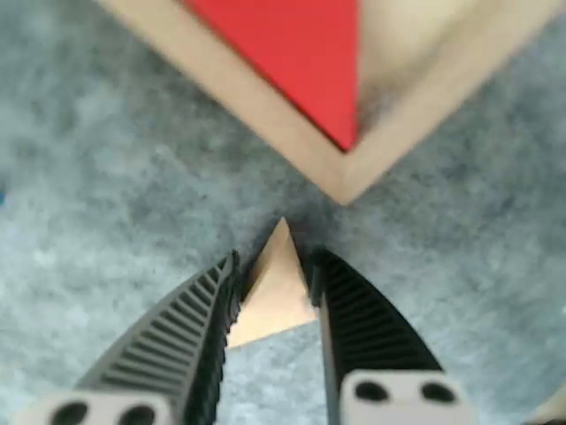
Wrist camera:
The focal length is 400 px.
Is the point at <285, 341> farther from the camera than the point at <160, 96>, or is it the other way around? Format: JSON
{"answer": "point at <285, 341>"}
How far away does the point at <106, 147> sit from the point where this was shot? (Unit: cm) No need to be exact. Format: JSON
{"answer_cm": 10}
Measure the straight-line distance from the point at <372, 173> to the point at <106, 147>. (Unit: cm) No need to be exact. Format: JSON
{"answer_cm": 7}
